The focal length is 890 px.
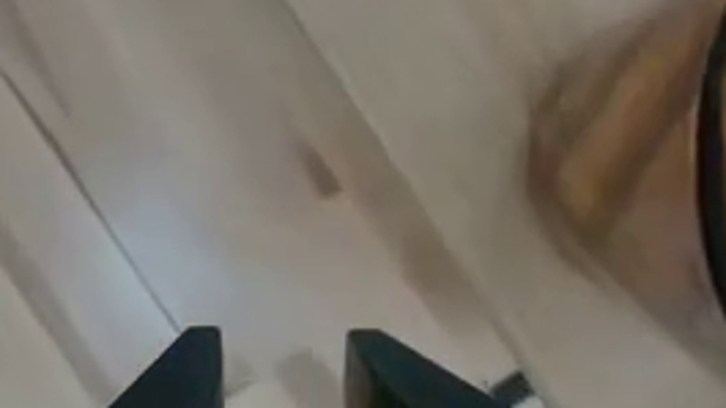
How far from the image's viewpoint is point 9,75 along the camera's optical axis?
13.53 inches

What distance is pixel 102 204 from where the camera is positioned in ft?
1.144

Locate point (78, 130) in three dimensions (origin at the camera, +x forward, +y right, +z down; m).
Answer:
(0.347, -0.114, -0.030)

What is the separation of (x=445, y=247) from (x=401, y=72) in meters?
0.042

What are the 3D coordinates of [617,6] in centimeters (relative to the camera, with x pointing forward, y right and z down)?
(21.5, 5.7, -4.5)

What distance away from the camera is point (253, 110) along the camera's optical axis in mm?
354

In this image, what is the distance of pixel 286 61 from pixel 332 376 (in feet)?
0.415

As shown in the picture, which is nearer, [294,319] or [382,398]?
[382,398]

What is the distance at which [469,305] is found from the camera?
14.34 inches

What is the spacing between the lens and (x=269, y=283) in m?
0.356

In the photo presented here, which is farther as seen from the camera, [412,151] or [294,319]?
[294,319]

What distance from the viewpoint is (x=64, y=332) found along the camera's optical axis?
349mm

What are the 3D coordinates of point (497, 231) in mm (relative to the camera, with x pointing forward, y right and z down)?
(214, 30, 6)

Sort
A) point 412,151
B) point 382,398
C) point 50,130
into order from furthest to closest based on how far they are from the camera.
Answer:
1. point 50,130
2. point 412,151
3. point 382,398

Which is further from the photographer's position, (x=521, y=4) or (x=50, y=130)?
(x=50, y=130)

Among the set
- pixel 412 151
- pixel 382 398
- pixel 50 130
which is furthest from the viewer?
pixel 50 130

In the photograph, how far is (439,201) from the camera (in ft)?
0.699

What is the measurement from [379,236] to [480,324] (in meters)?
0.053

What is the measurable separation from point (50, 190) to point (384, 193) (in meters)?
0.134

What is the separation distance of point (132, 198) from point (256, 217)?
0.050 meters

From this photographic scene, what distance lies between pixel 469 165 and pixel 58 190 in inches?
7.79

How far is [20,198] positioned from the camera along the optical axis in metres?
0.345

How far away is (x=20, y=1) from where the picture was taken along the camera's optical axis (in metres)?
0.343
